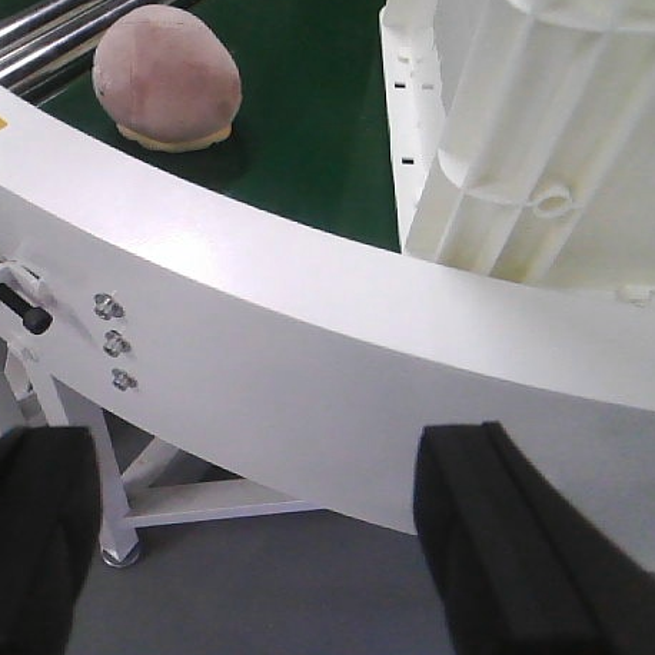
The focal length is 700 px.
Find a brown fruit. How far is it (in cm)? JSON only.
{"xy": [169, 73], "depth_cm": 41.2}
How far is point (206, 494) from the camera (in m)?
1.056
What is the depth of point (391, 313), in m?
0.333
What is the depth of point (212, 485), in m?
1.074
